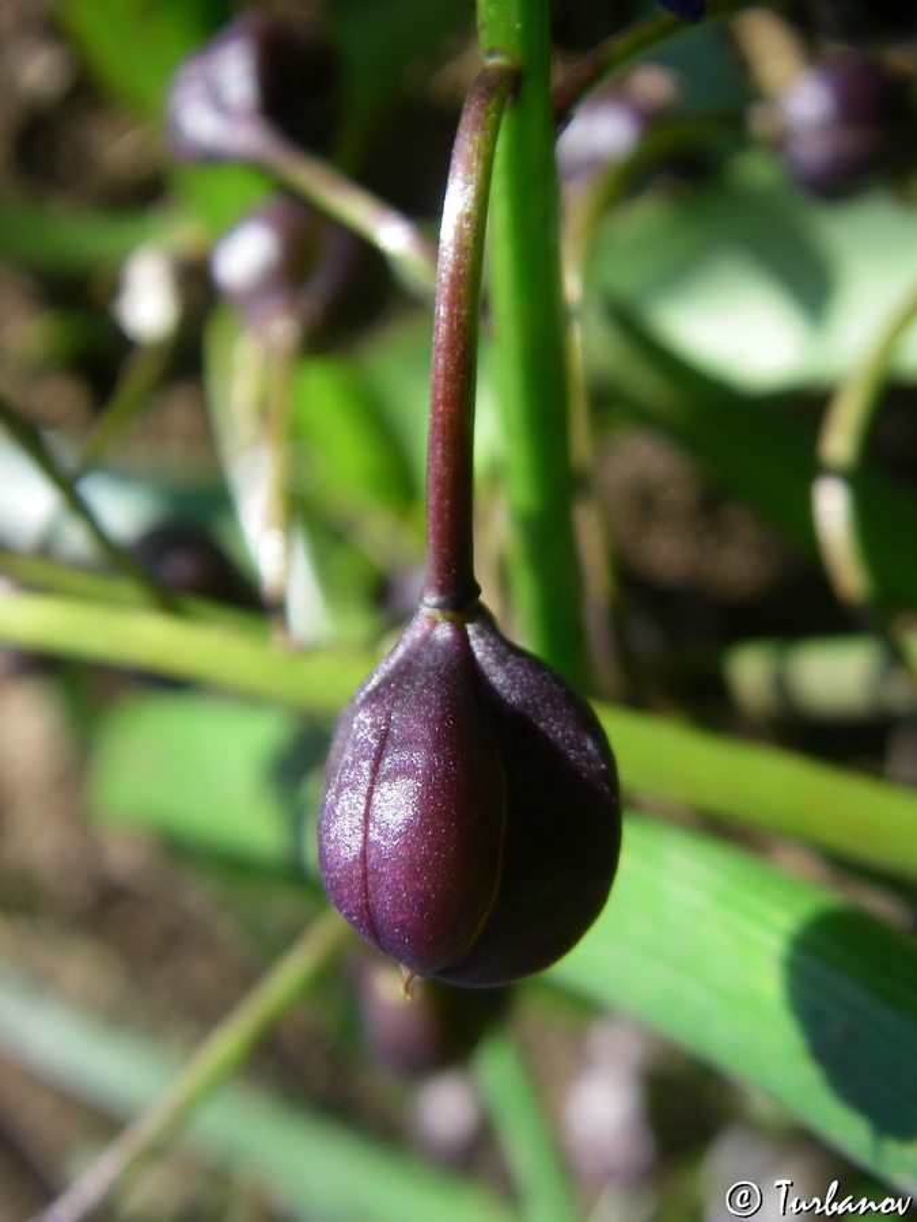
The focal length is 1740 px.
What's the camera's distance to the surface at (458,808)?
about 0.051 m

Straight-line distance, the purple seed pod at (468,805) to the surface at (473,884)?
about 0.002 m

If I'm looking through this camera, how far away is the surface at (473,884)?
about 0.051 m

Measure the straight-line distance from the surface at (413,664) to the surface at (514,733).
about 0.004 m

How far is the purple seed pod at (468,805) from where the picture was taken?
about 0.051 m

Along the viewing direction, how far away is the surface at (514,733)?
about 0.052 m

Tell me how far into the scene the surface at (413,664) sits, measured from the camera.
about 0.052 m

